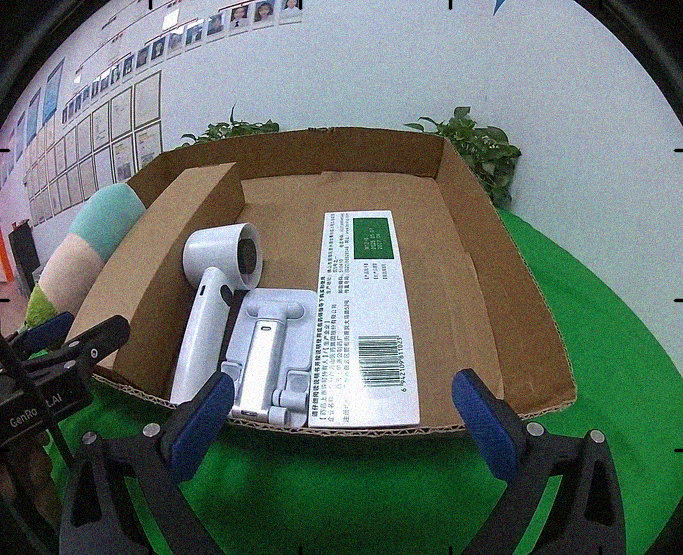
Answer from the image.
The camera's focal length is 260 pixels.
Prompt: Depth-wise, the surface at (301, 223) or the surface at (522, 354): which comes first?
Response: the surface at (522, 354)

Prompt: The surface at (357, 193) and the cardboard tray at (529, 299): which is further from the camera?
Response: the surface at (357, 193)

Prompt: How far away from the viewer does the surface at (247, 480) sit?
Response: 145 millimetres

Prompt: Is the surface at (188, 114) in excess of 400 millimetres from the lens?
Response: yes

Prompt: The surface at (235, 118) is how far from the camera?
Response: 862 millimetres

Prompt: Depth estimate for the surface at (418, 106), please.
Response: 799 millimetres

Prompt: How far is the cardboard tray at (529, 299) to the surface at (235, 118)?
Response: 1197 millimetres

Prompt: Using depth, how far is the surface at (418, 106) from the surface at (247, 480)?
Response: 1148 millimetres

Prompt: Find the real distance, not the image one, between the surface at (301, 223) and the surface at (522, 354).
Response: 262 millimetres

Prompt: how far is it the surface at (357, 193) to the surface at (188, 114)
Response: 1124 millimetres

